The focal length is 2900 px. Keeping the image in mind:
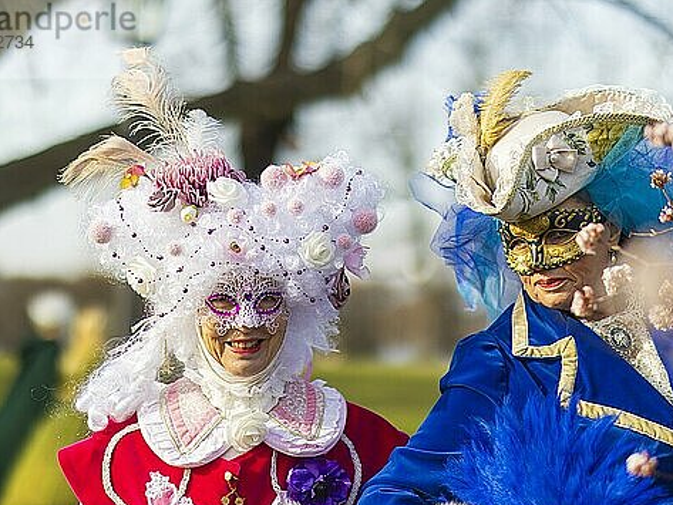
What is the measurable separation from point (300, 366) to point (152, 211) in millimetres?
516

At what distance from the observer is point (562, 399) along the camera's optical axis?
16.4ft

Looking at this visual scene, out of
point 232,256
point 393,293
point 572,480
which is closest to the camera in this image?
point 572,480

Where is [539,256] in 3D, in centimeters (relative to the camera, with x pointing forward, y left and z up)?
(515, -36, -1)

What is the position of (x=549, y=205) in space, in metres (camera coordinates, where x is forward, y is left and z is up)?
(5.09, -0.37, 0.08)

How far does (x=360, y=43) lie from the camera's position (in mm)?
14572

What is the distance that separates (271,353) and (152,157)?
499 millimetres

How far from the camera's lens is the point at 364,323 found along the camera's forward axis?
14.1 meters

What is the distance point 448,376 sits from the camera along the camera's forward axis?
529cm

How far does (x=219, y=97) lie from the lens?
45.4 ft

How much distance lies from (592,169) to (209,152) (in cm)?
125

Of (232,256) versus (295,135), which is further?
(295,135)

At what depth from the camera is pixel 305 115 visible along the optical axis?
14253 mm

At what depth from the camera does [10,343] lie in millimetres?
15433

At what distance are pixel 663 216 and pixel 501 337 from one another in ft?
6.54

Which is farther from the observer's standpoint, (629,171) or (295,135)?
(295,135)

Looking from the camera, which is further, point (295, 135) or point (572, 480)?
point (295, 135)

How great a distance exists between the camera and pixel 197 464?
611 cm

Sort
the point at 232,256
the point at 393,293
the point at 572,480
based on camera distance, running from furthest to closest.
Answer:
the point at 393,293, the point at 232,256, the point at 572,480

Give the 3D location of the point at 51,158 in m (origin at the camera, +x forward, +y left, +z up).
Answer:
(14.04, 1.38, 0.45)

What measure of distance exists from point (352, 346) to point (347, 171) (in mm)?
7988

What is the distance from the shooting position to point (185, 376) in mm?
6287

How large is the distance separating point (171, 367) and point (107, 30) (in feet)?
24.5
